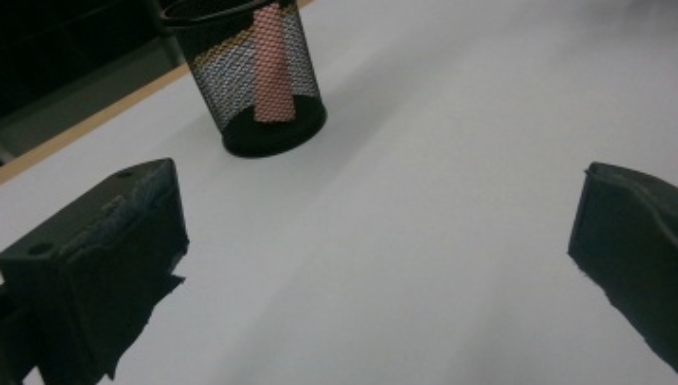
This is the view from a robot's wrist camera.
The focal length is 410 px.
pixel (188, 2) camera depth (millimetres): 283
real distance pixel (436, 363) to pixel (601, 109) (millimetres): 203
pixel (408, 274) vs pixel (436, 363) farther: pixel (408, 274)
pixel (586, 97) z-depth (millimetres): 269
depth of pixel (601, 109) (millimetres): 257
